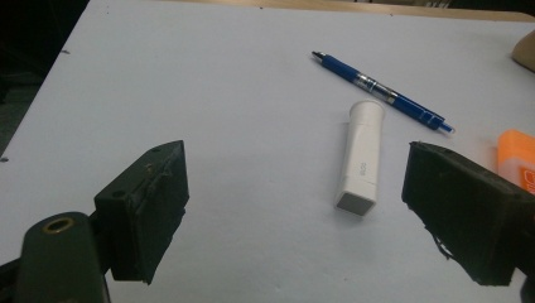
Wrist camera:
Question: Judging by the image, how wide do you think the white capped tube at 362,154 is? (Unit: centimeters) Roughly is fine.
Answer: It measures about 2 cm.

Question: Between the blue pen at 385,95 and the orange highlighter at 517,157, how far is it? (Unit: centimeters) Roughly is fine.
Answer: The distance is about 11 cm.

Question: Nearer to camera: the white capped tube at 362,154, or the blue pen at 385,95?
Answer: Pretty sure it's the white capped tube.

